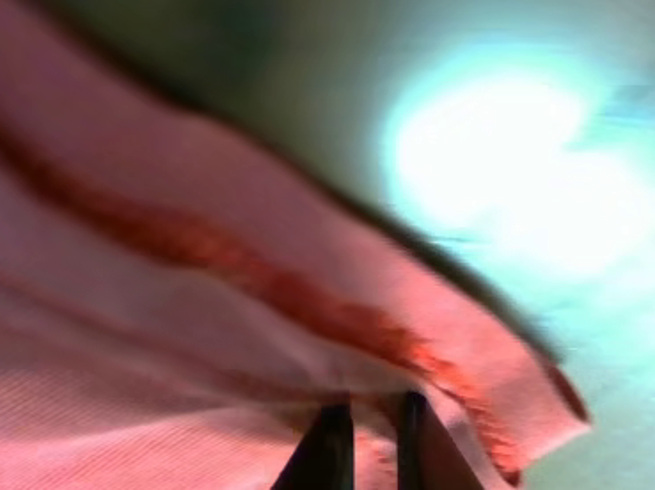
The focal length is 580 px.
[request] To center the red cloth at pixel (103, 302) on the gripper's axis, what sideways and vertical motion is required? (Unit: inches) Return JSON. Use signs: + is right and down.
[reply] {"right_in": -1.4, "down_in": -1.2}
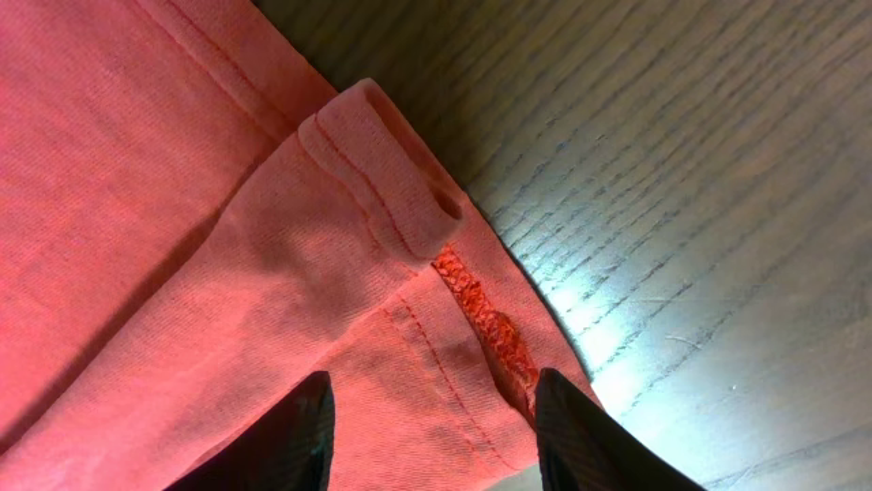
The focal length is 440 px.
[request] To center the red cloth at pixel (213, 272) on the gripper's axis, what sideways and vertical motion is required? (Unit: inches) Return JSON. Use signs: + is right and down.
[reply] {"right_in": -2.2, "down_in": -0.7}
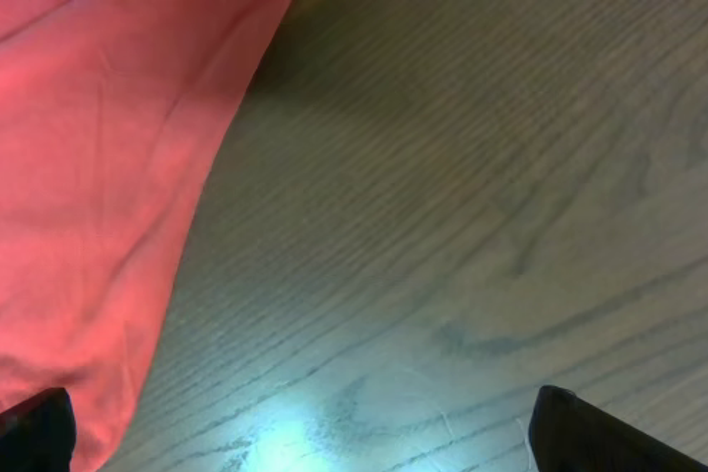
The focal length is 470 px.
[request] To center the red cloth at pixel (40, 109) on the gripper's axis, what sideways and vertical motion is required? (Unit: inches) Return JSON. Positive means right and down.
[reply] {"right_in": -5.4, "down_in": -1.6}
